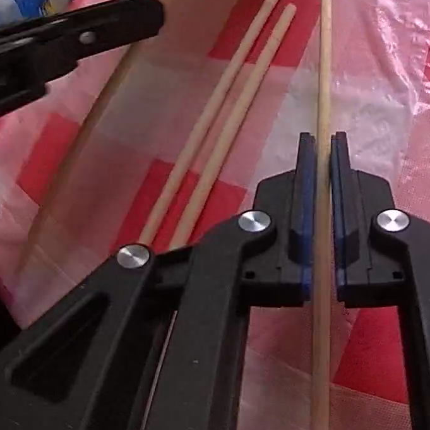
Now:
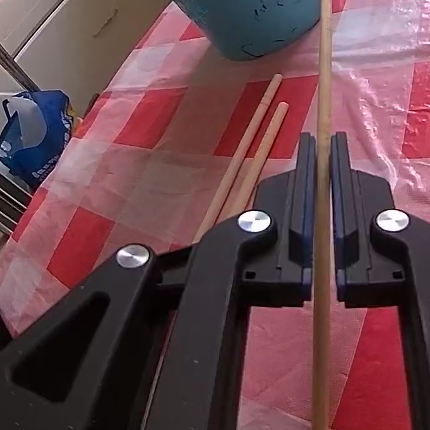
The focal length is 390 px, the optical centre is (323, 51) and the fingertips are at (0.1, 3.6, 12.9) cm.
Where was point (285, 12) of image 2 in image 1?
out of view
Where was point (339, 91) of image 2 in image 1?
[354, 2]
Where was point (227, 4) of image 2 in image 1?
out of view
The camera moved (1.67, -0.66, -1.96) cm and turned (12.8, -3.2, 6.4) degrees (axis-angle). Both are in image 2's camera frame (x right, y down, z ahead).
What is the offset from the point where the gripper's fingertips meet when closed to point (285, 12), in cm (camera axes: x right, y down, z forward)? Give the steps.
In image 1: out of view, so can't triangulate
Depth by eye ≈ 24.7 cm
Right of the camera = (x - centre x) · depth / focal length = (285 - 323) · 24.7 / 390 = -2.4 cm
Down from the camera = (y - centre y) · depth / focal length = (12 - 51) · 24.7 / 390 = -2.5 cm
From the fingertips = (right, down, depth) - fingertips = (-2.4, -2.5, 24.7) - (0.1, 3.6, 12.9) = (-2.5, -6.1, 11.8) cm
If I closed now, would that point be between the fingertips? no
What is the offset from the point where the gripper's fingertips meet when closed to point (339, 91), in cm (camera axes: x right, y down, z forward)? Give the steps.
In image 1: (354, 2)
Lens distortion: small
Corrected for the turn = (354, 2) rotated by (-12.8, 3.2, -6.4) degrees = (375, 85)
Parallax in x = 375 - 339 = 36 px
Pixels from centre = 375 - 323 = 52 px
Depth = (focal length · move right - pixels from centre · move ahead) / parallax = (390 · 1.67 - 52 · (-1.96)) / 36 = (651.3 - (-101.92)) / 36 = 753.22 / 36 = 20.9 cm
Right of the camera = (x - centre x) · depth / focal length = (339 - 323) · 20.9 / 390 = 0.9 cm
Down from the camera = (y - centre y) · depth / focal length = (91 - 51) · 20.9 / 390 = 2.1 cm
From the fingertips = (right, down, depth) - fingertips = (0.9, 2.1, 20.9) - (0.1, 3.6, 12.9) = (0.8, -1.5, 8.0) cm
If I closed now, would that point be between the fingertips? no
